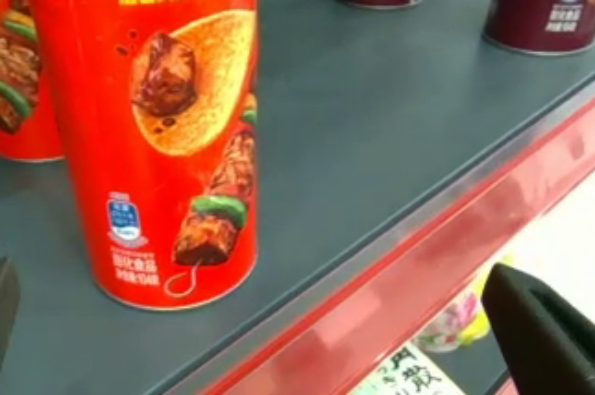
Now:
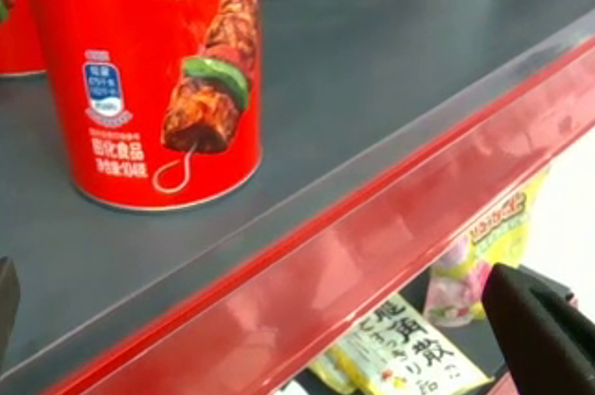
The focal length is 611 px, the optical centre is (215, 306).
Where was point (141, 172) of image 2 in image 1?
[154, 281]
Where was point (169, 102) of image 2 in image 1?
[179, 230]
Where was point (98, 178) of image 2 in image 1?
[117, 282]
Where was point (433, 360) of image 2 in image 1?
[421, 386]
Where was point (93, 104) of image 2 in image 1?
[114, 229]
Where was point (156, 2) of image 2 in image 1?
[170, 160]
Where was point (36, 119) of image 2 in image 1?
[57, 208]
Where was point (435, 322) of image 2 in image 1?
[424, 347]
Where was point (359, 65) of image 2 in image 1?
[346, 155]
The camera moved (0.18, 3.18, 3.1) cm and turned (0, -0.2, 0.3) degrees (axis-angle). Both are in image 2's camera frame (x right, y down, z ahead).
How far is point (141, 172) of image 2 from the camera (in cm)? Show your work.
In image 1: (154, 281)
Lens distortion: small
Without the rotation = (154, 281) rotated by (0, 0.2, -0.3) degrees = (156, 281)
Parallax in y = 281 - 172 = 109 px
Pixels from centre = 281 - 306 = -25 px
Depth = (focal length · move down - pixels from centre · move ahead) / parallax = (611 · 3.18 - (-25) · 3.1) / 109 = (1942.98 - (-77.5)) / 109 = 2020.48 / 109 = 18.5 cm
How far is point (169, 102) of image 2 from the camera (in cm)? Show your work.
In image 1: (179, 230)
Lens distortion: small
Without the rotation = (179, 230) rotated by (0, 0.2, -0.3) degrees = (181, 230)
Parallax in y = 230 - 102 = 128 px
Pixels from centre = 230 - 306 = -76 px
Depth = (focal length · move down - pixels from centre · move ahead) / parallax = (611 · 3.18 - (-76) · 3.1) / 128 = (1942.98 - (-235.6)) / 128 = 2178.58 / 128 = 17.0 cm
